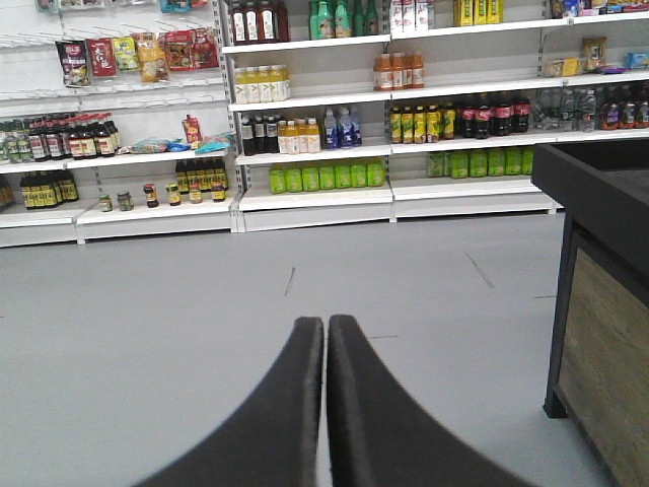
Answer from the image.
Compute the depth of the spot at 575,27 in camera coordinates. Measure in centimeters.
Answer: 278.2 cm
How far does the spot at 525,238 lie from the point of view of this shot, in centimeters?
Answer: 248.7 cm
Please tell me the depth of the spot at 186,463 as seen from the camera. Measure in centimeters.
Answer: 6.3 cm
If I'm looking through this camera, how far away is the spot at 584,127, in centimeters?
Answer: 273.6 cm
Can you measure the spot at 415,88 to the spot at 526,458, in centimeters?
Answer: 202.9 cm
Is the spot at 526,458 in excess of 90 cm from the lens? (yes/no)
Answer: yes
